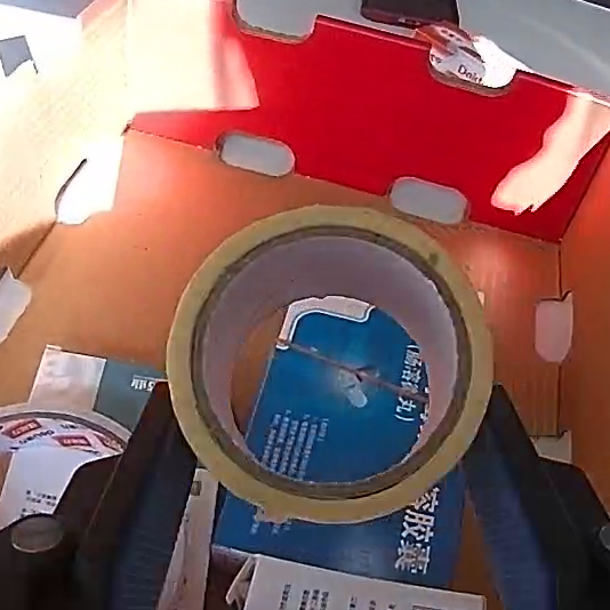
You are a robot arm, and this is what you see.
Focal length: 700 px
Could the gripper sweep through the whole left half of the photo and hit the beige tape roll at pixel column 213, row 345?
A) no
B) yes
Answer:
B
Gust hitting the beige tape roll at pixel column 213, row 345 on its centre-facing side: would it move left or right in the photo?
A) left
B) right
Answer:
A
